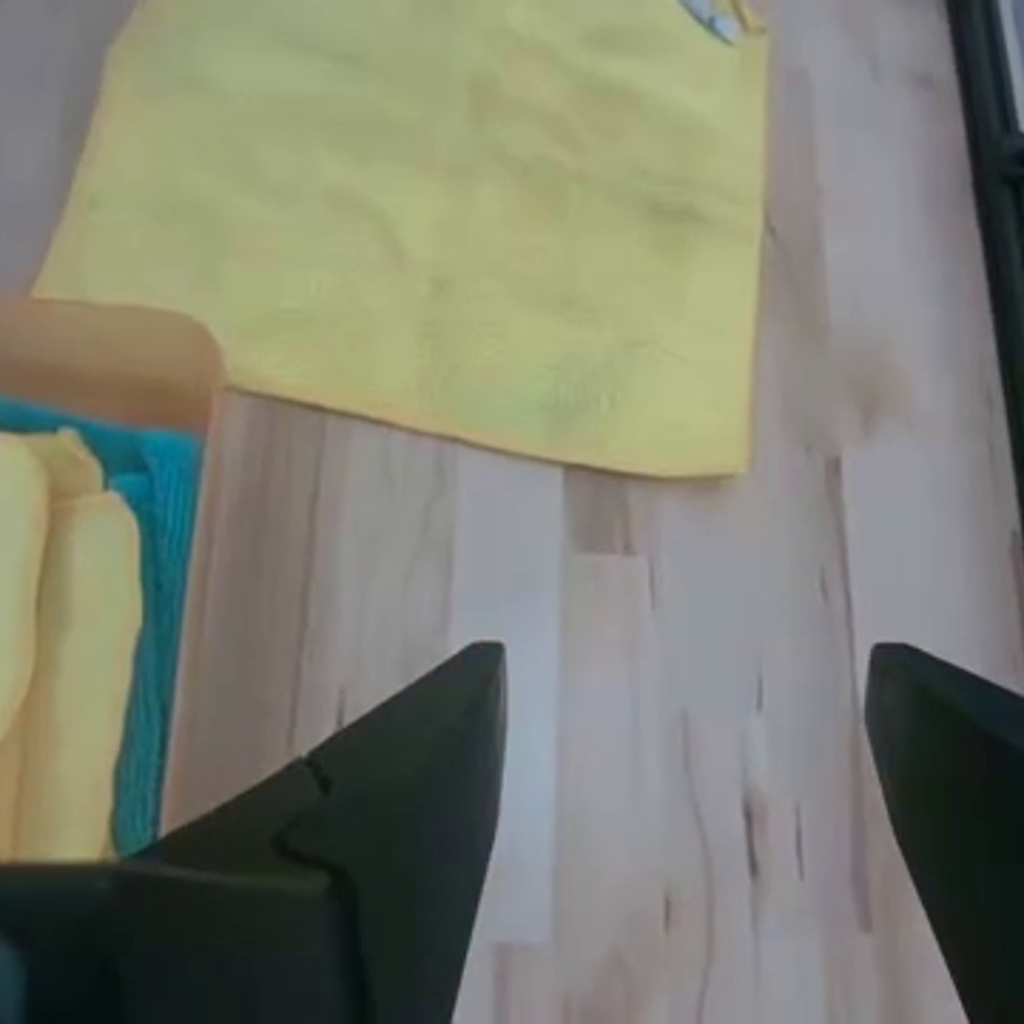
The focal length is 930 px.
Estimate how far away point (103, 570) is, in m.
0.298
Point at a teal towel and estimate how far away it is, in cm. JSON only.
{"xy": [152, 456], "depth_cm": 30.8}
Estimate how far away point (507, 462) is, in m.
0.386
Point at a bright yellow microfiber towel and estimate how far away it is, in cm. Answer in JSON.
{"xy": [430, 186], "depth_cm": 41.2}
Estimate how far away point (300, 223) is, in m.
0.393
